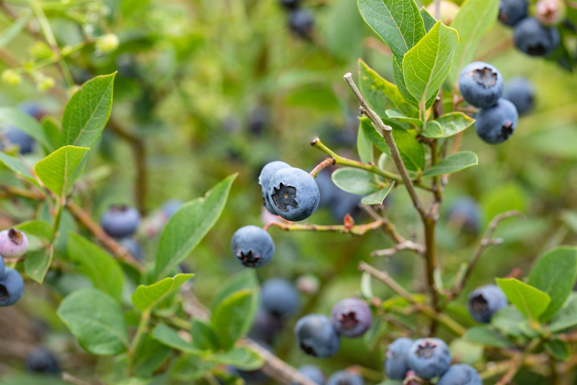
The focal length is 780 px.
<question>The blueberry @ <267, 180> or the green leaf @ <190, 226>, which one's closer? Reply in plain English.</question>
<answer>Weighing the green leaf @ <190, 226> against the blueberry @ <267, 180> for camera distance, the nearer is the blueberry.</answer>
<question>Tell me the distance between the blueberry @ <267, 180> and the cluster of blueberries @ <494, 100>. Reply in plain English.</question>
<answer>distance from the blueberry @ <267, 180> to the cluster of blueberries @ <494, 100> is roughly 2.7 inches</answer>
<question>How far is the green leaf @ <190, 226> away from the twig @ <388, 140>? Reply in plain English.</question>
<answer>The green leaf @ <190, 226> and the twig @ <388, 140> are 2.8 inches apart.</answer>
<question>Is the separation between the twig @ <388, 140> and the camera under 10 inches? Reply YES or NO.</question>
<answer>YES.</answer>
